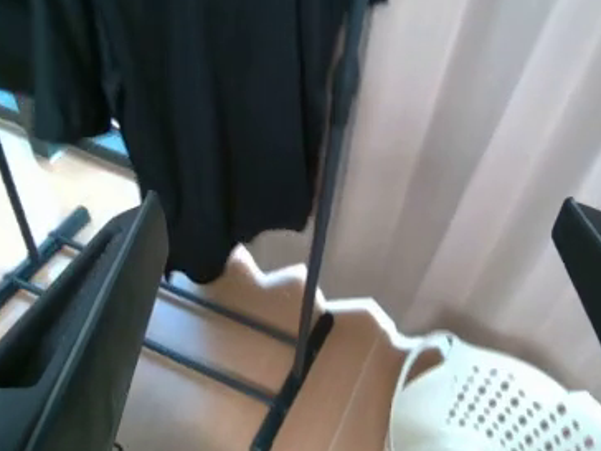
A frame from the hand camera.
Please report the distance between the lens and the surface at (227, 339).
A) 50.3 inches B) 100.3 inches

A)

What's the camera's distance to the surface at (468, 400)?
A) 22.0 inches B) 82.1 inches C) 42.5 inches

C)

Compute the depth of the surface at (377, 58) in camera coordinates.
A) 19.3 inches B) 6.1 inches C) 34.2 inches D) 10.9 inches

C)

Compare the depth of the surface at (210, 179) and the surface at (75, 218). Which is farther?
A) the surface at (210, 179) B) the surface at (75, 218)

B)

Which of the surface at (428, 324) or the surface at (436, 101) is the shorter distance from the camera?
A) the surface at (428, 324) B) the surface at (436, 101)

B)

